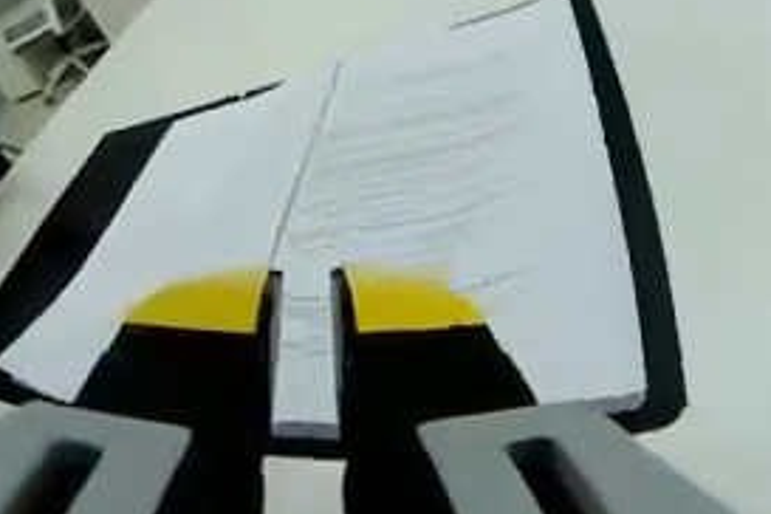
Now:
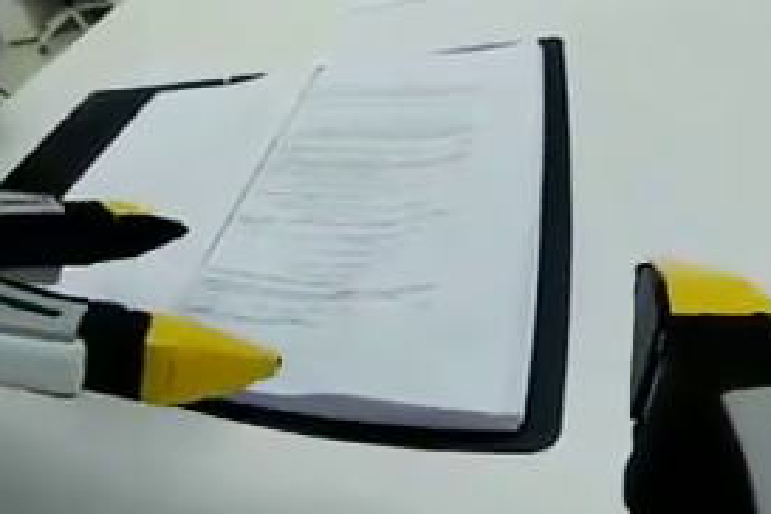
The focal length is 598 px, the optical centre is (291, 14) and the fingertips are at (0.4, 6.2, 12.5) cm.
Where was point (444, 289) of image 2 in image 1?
[532, 271]
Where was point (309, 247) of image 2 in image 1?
[374, 254]
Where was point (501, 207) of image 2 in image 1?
[568, 171]
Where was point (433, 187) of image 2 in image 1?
[491, 165]
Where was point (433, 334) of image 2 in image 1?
[532, 321]
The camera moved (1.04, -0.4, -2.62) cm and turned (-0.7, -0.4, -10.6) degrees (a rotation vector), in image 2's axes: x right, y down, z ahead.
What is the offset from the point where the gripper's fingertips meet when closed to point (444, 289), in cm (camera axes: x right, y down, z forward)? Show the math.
In image 1: (532, 271)
Lens distortion: too large to triangulate
Estimated depth ≈ 24.9 cm
Right of the camera ≈ 7.1 cm
Down from the camera ≈ 12.7 cm
Offset = (right, down, depth) - fingertips = (7.1, 12.7, 24.9) - (0.4, 6.2, 12.5) = (6.7, 6.5, 12.4) cm
Between the fingers? no
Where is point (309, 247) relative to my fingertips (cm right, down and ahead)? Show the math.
In image 1: (374, 254)
Lens distortion: noticeable, but triangulation still works here
Corrected for the turn = (374, 254) rotated by (0.7, 0.4, 10.6) degrees = (333, 257)
Shift in x = 333 - 309 = 24 px
Pixels from centre = 333 - 291 = 42 px
Depth = (focal length × move right - pixels from centre × move ahead) / shift = (598 × 1.04 - 42 × (-2.62)) / 24 = (621.92 - (-110.04)) / 24 = 731.96 / 24 = 30.5 cm
Right of the camera ≈ 1.0 cm
Down from the camera ≈ 12.6 cm
Offset = (right, down, depth) - fingertips = (1.0, 12.6, 30.5) - (0.4, 6.2, 12.5) = (0.6, 6.4, 18.0) cm
Between the fingers? no
